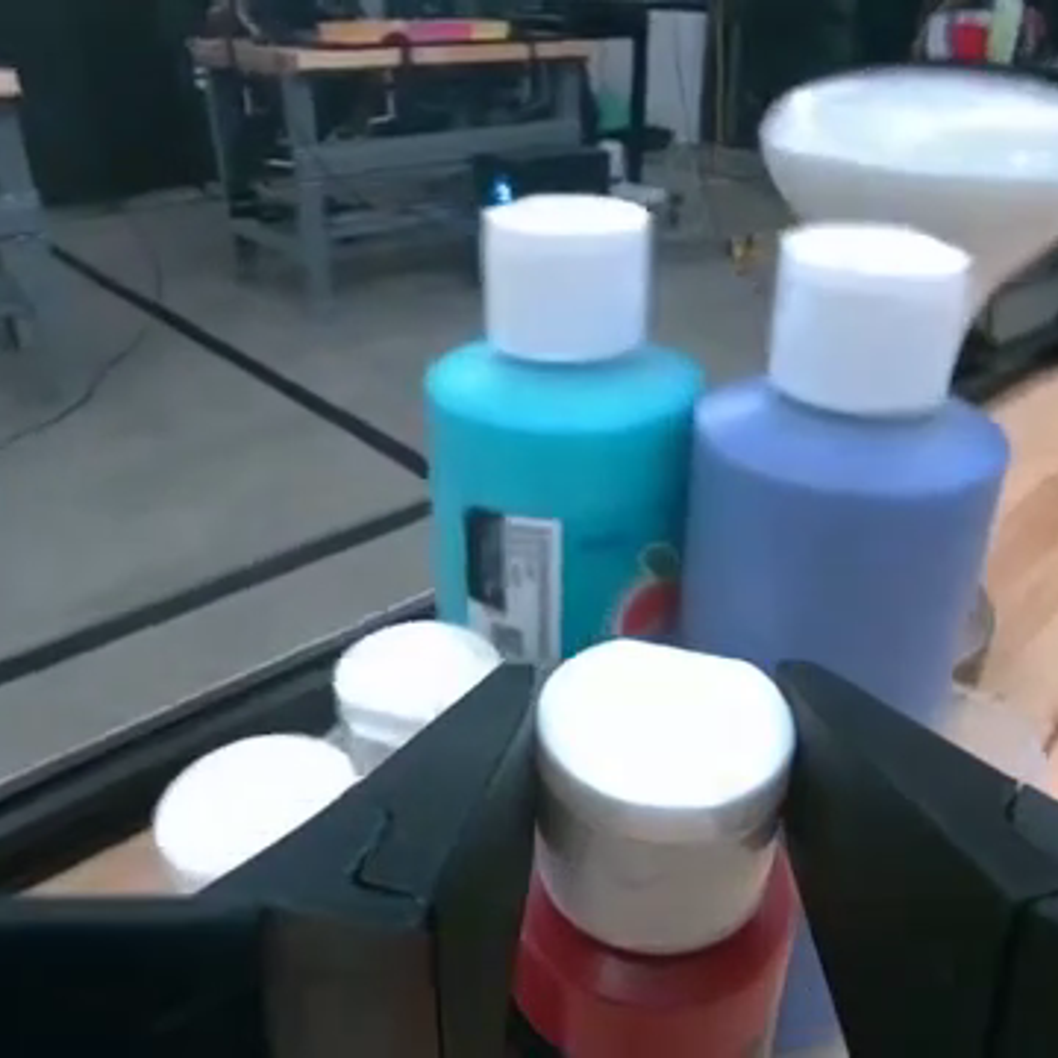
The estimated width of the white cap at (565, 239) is 27 millimetres.
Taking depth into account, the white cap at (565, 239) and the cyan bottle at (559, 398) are 24 millimetres apart.
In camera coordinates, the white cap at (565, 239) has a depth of 146 millimetres.
